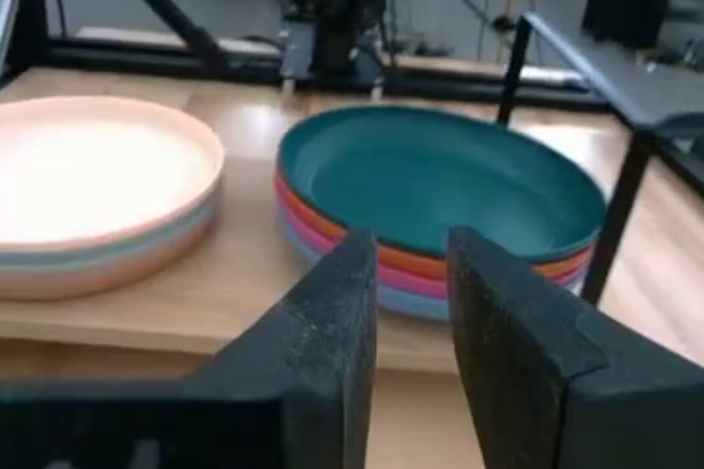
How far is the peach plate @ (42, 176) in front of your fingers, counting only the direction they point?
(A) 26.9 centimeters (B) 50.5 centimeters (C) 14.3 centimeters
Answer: (A) 26.9 centimeters
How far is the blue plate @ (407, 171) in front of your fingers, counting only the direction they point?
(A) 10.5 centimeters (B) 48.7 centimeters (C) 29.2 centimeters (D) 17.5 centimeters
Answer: (C) 29.2 centimeters
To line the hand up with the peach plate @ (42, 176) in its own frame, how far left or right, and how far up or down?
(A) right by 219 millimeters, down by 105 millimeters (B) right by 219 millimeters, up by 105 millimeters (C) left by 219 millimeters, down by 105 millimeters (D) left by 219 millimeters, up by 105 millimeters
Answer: (C) left by 219 millimeters, down by 105 millimeters
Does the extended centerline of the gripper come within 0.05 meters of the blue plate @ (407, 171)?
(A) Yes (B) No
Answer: (B) No
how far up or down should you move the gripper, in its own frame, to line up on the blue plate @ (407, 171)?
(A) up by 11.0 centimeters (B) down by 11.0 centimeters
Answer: (B) down by 11.0 centimeters
